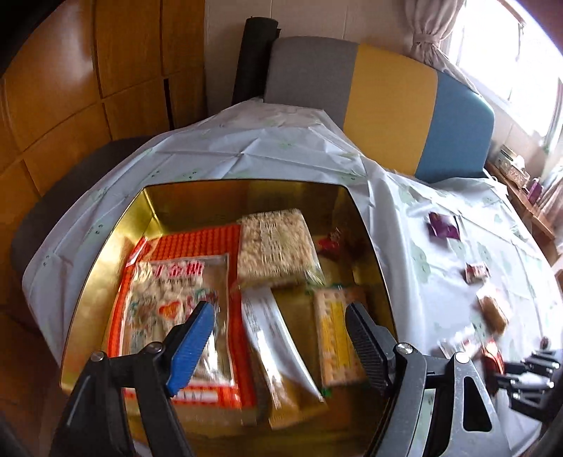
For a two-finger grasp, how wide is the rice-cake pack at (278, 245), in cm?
7.5 centimetres.
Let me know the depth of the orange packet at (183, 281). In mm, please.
203 millimetres.
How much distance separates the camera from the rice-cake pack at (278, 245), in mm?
215 millimetres.
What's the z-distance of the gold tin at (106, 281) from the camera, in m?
0.180 metres.
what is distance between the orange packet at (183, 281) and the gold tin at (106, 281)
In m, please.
0.096 metres.
